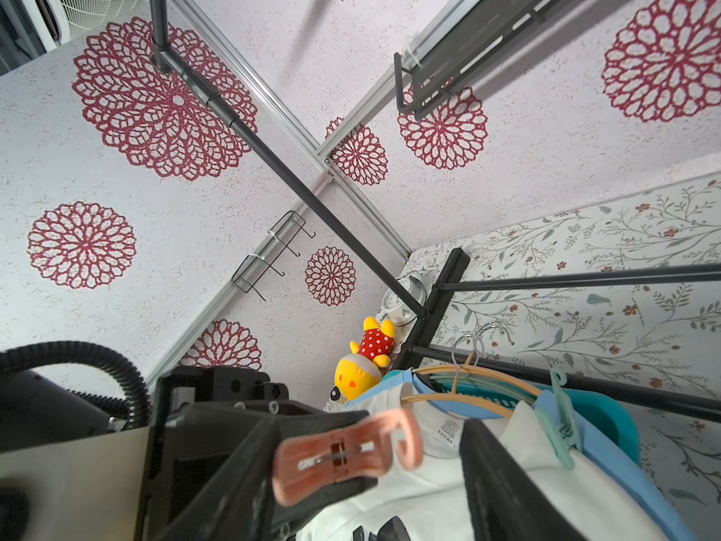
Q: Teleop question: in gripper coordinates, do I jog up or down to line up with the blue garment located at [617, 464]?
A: down
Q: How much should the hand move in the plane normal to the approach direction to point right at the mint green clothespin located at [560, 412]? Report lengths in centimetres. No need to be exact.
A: right by 16cm, down by 13cm
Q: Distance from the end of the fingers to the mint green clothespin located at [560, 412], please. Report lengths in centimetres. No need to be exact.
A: 23cm
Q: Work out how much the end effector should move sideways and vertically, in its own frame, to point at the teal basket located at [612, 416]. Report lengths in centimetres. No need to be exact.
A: right by 21cm, down by 14cm
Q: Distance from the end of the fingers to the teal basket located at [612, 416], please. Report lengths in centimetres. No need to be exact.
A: 28cm
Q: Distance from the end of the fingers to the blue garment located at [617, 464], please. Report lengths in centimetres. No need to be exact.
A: 24cm
